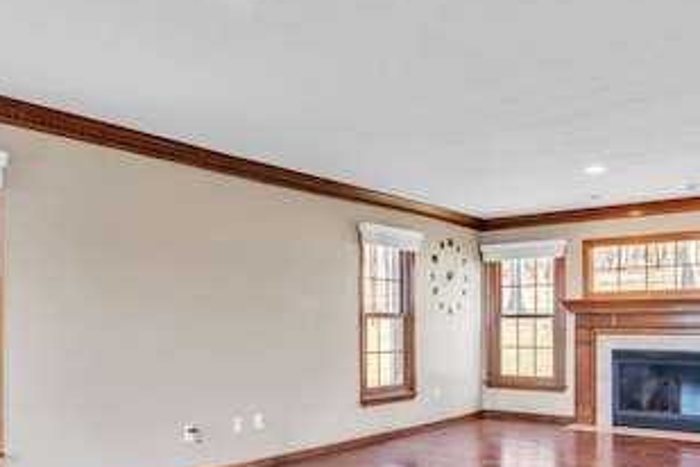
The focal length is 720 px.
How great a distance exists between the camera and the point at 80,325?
14.3 feet

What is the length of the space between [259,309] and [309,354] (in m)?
0.73

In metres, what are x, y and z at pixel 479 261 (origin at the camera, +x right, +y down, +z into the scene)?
(1.54, 0.37, 8.73)

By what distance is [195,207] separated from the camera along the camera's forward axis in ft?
17.2

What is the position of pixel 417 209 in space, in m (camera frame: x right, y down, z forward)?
(0.69, -0.22, 7.58)

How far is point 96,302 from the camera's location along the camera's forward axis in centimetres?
448

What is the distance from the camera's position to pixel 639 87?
13.2 feet

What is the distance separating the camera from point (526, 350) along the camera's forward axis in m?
8.37

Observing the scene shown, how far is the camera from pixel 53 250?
169 inches

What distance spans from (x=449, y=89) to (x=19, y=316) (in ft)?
9.03

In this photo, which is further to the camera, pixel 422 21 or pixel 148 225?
pixel 148 225

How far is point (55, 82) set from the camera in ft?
12.7

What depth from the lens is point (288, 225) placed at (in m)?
6.07

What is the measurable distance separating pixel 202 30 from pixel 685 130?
3.26m

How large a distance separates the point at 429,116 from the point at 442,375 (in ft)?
13.3

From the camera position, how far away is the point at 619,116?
4.54 metres

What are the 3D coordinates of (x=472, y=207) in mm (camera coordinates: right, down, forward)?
(1292, -248, 7818)

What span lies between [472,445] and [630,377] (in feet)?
7.09

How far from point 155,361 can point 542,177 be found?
357 cm

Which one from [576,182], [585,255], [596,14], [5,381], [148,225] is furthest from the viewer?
[585,255]

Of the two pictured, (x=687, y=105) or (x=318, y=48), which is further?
(x=687, y=105)

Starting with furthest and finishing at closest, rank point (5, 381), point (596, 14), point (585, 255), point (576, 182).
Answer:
point (585, 255), point (576, 182), point (5, 381), point (596, 14)

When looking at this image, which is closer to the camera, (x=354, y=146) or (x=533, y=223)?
(x=354, y=146)
